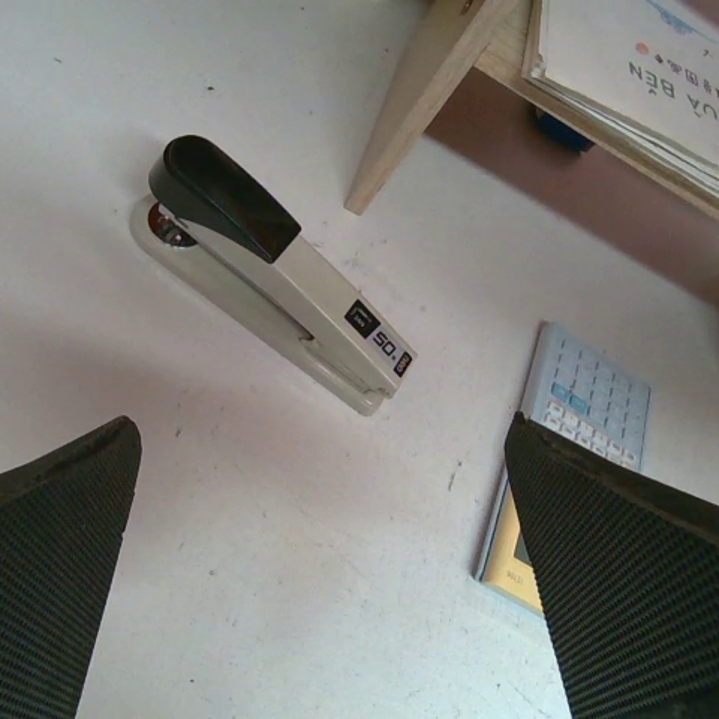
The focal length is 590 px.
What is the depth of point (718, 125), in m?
0.26
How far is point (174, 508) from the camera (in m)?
0.24
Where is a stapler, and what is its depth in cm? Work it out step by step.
Location: (210, 223)
Edges: (150, 172), (399, 386)
Size in pixels = √((399 − 150)² + (386 − 172)²) = 328 px
Physical size ≈ 14.2 cm
Distance from the camera = focal length × physical size / size in pixels = 590 × 14.2 / 328 = 25.5 cm
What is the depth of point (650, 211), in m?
0.46
